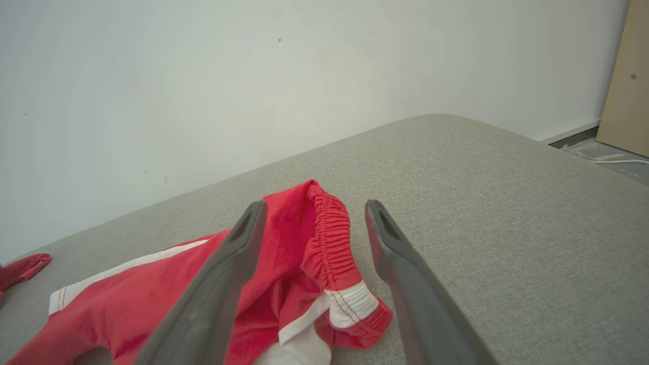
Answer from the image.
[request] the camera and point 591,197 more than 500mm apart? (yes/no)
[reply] No.
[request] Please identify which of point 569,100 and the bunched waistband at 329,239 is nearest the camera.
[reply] The bunched waistband at 329,239.
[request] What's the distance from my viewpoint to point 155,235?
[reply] 343mm.
